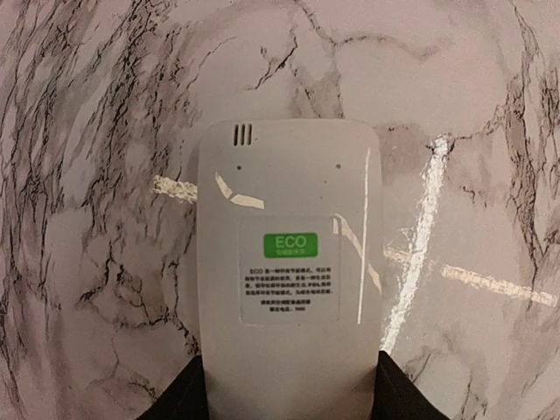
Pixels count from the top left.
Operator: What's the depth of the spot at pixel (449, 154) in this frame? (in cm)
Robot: ~9.9 centimeters
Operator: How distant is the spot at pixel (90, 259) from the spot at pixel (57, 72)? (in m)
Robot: ~0.099 meters
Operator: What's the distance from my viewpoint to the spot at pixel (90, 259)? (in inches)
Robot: ~4.0 inches
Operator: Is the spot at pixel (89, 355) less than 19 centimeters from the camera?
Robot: Yes
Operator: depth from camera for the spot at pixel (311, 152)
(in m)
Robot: ~0.080 meters
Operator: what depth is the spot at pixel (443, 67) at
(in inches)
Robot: ~4.0 inches
